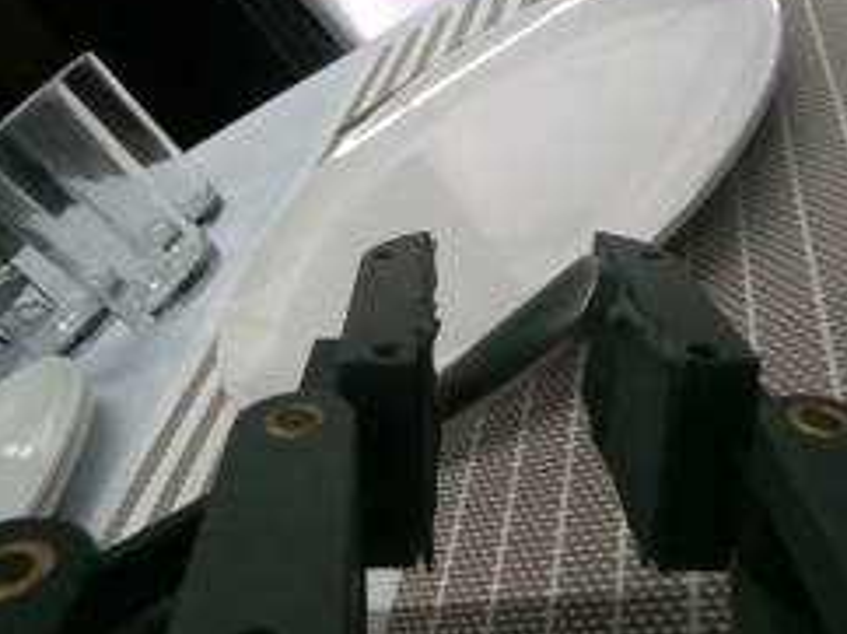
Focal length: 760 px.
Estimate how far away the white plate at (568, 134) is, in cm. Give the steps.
Physical size ≈ 19.1 cm
Edges: (222, 340), (779, 16)
Apparent size = √((779 − 222)² + (340 − 16)²) = 644 px
Depth = focal length × physical size / apparent size = 760 × 19.1 / 644 = 22.5 cm
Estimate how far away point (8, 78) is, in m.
1.530
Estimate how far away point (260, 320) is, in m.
0.260
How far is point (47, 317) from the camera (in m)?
0.393
